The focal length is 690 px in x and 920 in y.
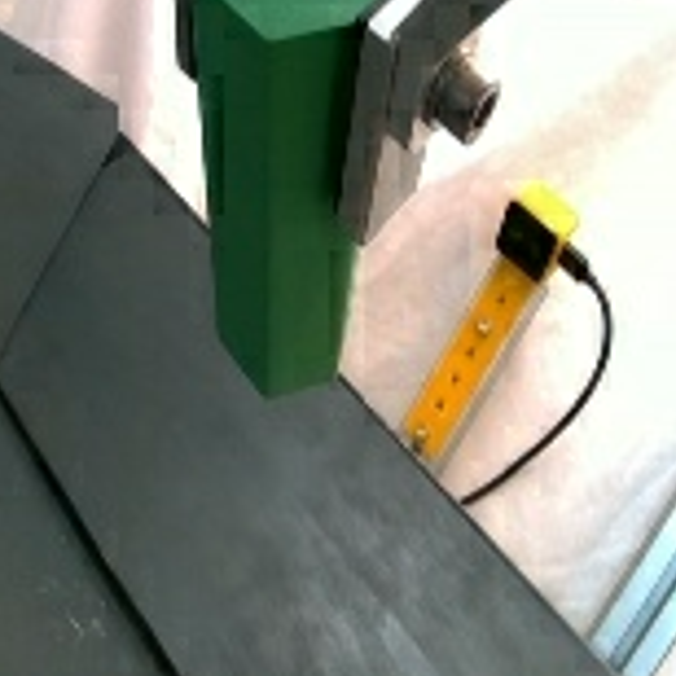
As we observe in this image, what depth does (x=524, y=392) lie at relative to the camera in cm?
58.9

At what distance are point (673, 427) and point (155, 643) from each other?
1.278 ft

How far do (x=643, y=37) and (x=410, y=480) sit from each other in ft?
1.082

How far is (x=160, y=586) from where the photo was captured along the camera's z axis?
0.436 m

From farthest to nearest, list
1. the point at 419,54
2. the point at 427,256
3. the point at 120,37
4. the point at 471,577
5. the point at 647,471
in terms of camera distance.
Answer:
the point at 120,37 > the point at 427,256 > the point at 647,471 > the point at 471,577 > the point at 419,54

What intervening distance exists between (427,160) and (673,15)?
0.207 meters

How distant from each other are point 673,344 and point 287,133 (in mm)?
502

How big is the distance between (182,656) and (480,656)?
0.604 feet

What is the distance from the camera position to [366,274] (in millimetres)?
622

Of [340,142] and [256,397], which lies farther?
[256,397]

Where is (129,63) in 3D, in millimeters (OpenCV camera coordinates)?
(-238, -235, 749)

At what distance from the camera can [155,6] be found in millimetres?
741

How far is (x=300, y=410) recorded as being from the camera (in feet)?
1.691

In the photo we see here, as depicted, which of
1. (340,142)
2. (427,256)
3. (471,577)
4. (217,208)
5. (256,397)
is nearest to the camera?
(340,142)

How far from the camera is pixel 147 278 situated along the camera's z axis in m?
0.551

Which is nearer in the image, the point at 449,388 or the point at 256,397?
the point at 256,397

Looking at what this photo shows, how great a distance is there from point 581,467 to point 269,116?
50.1cm

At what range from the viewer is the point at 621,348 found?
56.3 cm

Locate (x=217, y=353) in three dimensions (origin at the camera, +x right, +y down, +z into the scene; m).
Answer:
(-0.094, 0.009, 0.528)

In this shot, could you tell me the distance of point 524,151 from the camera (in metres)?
0.591

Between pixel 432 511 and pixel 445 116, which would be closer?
pixel 445 116

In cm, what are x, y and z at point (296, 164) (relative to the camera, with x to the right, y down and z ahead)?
(-0.8, -2.4, 12.7)

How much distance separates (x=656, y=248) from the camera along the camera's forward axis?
1.834ft
